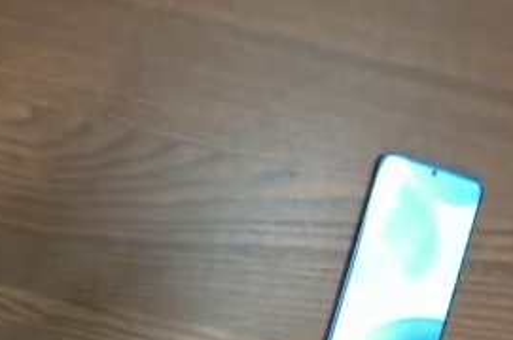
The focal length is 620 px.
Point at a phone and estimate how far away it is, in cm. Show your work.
Pixel: (423, 203)
Edges: (349, 260), (455, 290)
Apparent size = √((455 - 349)² + (290 - 260)²) = 110 px
True size ≈ 7.6 cm
Depth = focal length · true size / apparent size = 620 · 7.6 / 110 = 42.8 cm
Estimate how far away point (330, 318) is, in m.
0.42
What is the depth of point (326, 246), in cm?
42.7
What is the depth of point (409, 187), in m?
0.42
